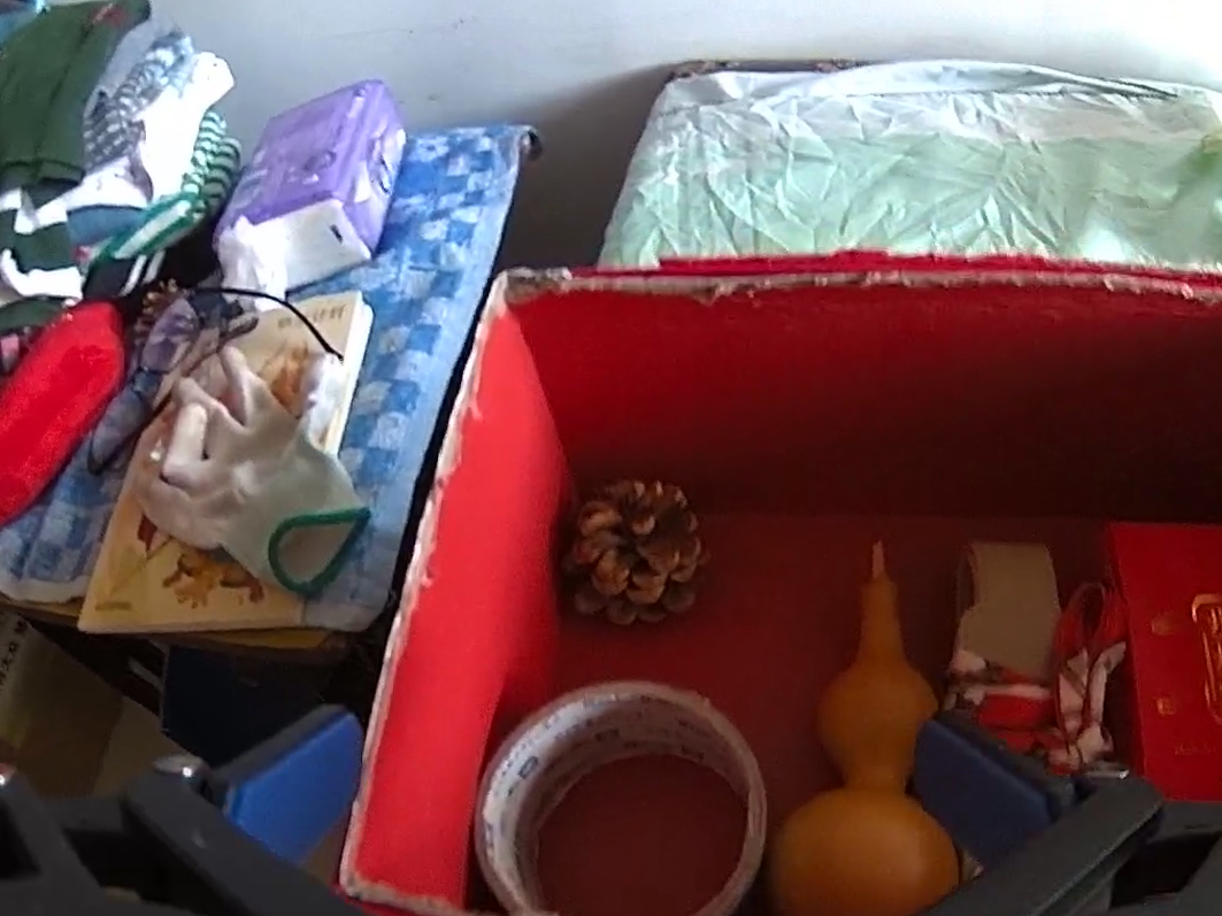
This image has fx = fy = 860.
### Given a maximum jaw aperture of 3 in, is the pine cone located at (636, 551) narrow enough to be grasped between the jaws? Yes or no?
yes

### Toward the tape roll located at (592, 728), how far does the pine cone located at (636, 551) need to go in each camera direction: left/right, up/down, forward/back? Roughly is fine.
left 1 in / down 2 in / back 2 in

